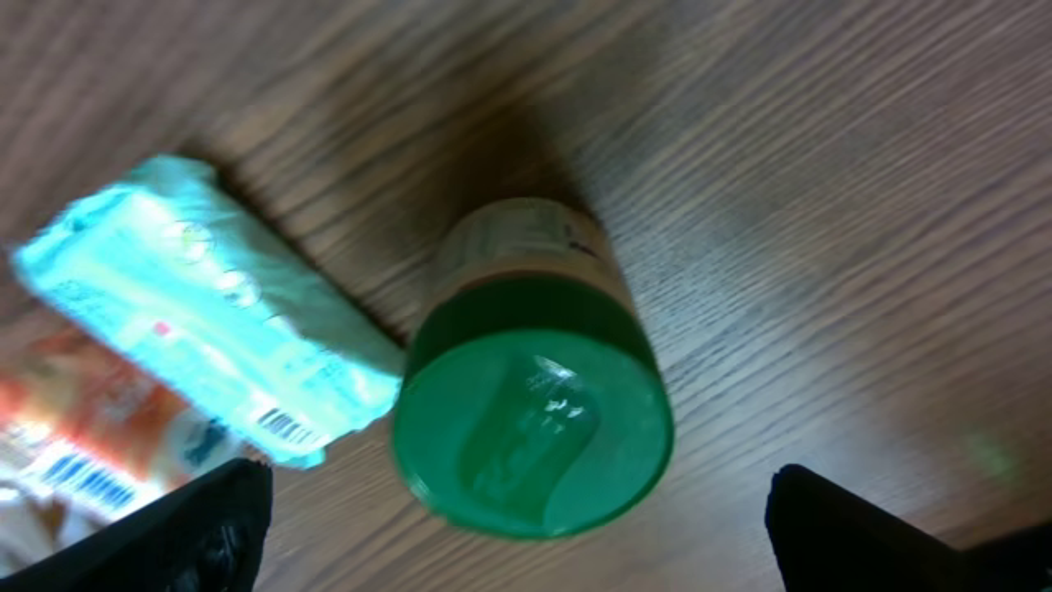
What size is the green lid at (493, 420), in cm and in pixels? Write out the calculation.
Actual size: about 6.1 cm
Edge pixels: (397, 453), (654, 367)
Apparent size = sqrt((654 - 397)^2 + (453 - 367)^2) = 271 px
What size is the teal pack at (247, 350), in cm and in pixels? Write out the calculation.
Actual size: about 11.4 cm
Edge pixels: (88, 197), (337, 437)
Apparent size = sqrt((337 - 88)^2 + (437 - 197)^2) = 346 px
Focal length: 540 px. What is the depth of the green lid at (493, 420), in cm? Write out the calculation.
Distance = focal length * actual size / apparent size = 540 * 6.1 / 271 = 12.2 cm
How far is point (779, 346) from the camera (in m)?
0.211
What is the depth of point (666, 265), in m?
0.194
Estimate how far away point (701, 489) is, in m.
0.249
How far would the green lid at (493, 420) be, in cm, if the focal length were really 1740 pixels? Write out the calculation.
Distance = focal length * actual size / apparent size = 1740 * 6.1 / 271 = 39.2 cm
